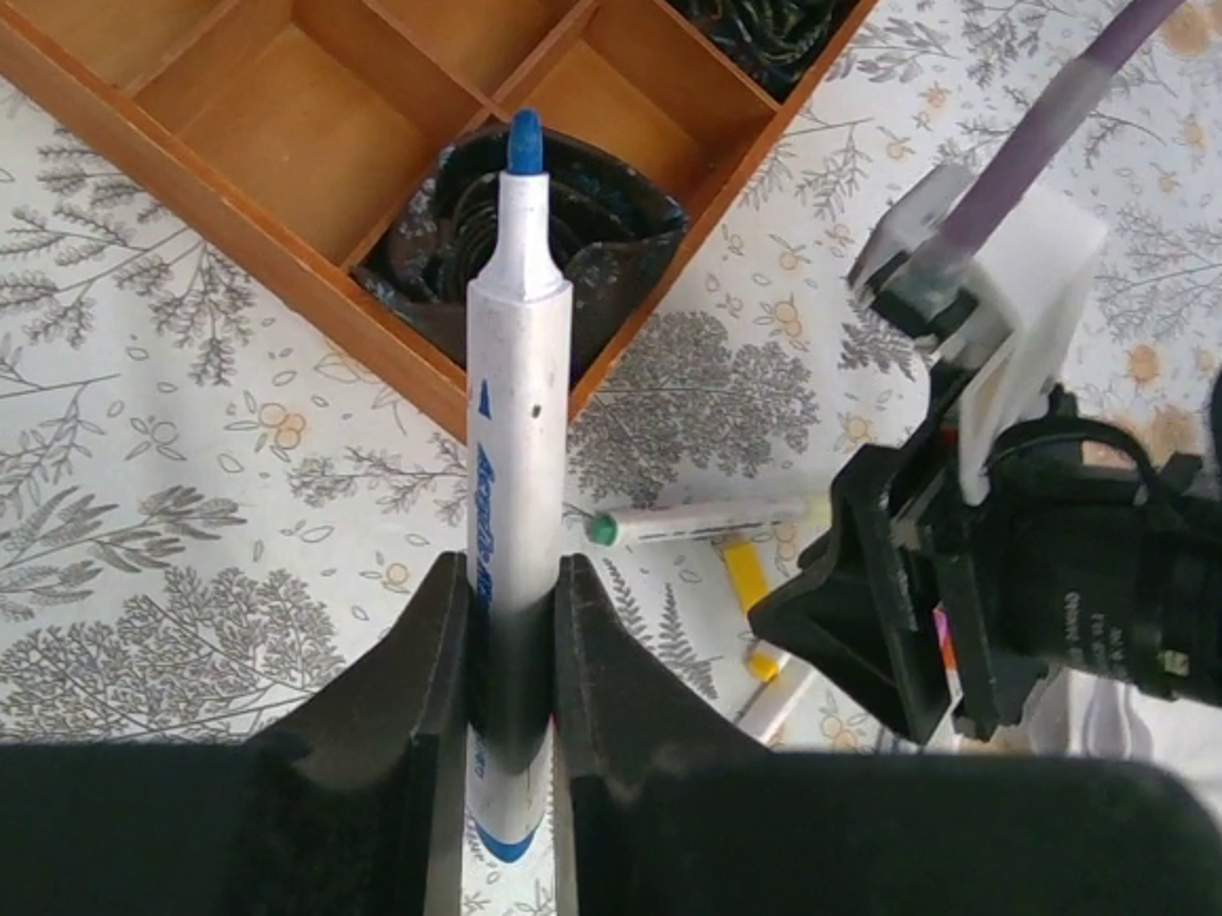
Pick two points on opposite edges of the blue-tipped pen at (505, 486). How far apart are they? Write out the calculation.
True size ≈ 1.2 cm
Endpoints: (471, 486), (564, 486)
Apparent size = 564 - 471 = 93 px
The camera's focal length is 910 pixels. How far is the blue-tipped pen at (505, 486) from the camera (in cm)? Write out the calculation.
Depth = focal length × true size / apparent size = 910 × 1.2 / 93 = 11.7 cm
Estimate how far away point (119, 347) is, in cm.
31.2
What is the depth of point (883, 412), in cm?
40.6
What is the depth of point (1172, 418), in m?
0.461
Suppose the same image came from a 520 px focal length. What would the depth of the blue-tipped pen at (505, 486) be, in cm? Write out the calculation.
Depth = focal length × true size / apparent size = 520 × 1.2 / 93 = 6.7 cm
